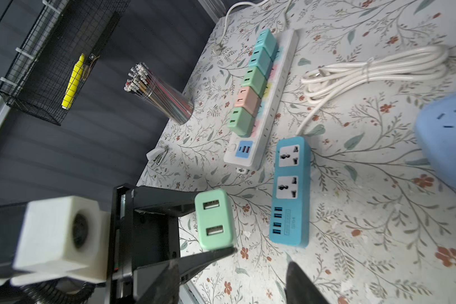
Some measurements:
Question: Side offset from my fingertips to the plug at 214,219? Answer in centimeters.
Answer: 1.2 centimeters to the left

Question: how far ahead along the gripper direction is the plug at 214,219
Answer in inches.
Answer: 1.9 inches

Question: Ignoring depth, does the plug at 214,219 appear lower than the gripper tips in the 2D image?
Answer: no

